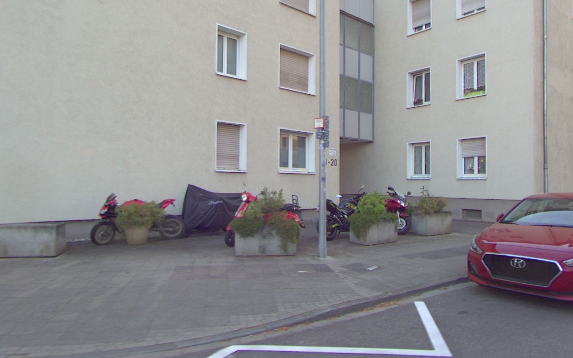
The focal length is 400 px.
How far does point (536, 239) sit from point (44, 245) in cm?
813

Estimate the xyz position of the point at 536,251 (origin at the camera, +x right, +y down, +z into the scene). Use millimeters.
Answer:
(3212, 902, 5422)

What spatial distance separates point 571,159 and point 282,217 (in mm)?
16025

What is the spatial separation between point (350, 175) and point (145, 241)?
14596 millimetres

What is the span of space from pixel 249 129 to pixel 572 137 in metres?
13.8

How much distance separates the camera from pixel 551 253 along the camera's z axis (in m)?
5.32

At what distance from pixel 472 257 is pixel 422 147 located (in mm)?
12829

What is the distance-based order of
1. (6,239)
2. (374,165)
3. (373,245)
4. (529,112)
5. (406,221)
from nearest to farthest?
1. (6,239)
2. (373,245)
3. (406,221)
4. (529,112)
5. (374,165)

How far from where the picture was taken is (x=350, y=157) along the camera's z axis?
2099 centimetres

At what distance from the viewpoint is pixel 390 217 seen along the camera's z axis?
10129 mm

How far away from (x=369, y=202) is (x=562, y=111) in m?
11.4

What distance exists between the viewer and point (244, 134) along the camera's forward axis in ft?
40.9

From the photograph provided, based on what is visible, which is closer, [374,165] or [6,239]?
[6,239]

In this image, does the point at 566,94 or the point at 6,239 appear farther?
the point at 566,94

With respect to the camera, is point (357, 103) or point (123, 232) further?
point (357, 103)

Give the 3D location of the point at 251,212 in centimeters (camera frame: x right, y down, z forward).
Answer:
(-70, 64, 799)

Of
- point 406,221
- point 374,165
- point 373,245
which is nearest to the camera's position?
point 373,245

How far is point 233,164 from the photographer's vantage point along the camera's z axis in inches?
493

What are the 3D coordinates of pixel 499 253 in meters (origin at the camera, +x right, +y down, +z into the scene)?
(2.96, 0.99, 5.83)

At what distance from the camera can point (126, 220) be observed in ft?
25.6

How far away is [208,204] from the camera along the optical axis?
1026 cm

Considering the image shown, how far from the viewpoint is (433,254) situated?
8.36 metres

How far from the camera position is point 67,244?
28.1 ft
